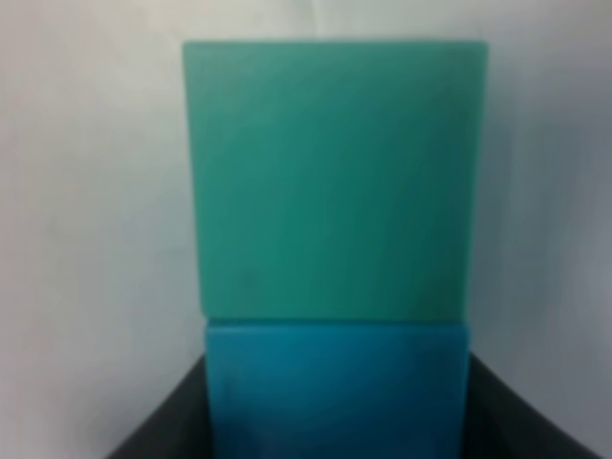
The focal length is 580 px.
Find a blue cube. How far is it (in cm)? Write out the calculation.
Location: (334, 382)
Endpoints: (207, 390), (465, 390)
Span in the image = 465 − 207 = 258 px
Physical span ≈ 4.5 cm
Distance from the camera = focal length × physical span ÷ span in the image = 580 × 4.5 ÷ 258 = 10.1 cm
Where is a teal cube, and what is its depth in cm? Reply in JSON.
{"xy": [332, 177], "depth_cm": 9.2}
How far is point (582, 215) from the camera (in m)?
0.119
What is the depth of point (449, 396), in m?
0.103
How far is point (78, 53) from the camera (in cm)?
10.8
